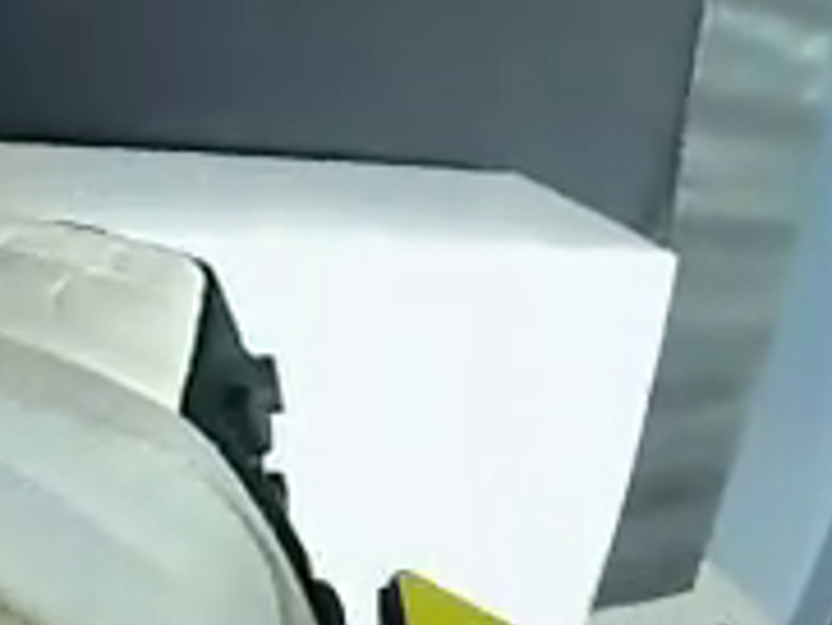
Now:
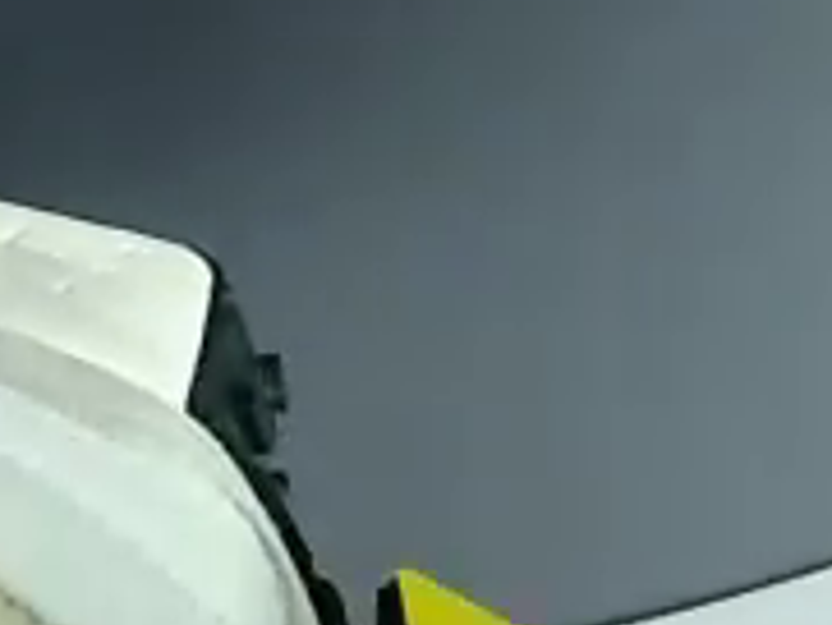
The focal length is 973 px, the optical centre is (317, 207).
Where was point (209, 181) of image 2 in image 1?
out of view
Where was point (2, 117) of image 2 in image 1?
out of view
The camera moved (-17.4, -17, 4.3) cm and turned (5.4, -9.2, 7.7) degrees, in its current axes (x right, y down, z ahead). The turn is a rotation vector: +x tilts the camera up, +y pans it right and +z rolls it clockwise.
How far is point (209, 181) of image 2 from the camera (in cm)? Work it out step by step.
In image 1: out of view, so can't triangulate
Estimated depth ≈ 34.4 cm
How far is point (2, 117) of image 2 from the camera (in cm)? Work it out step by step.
In image 1: out of view, so can't triangulate
Estimated depth ≈ 32.7 cm
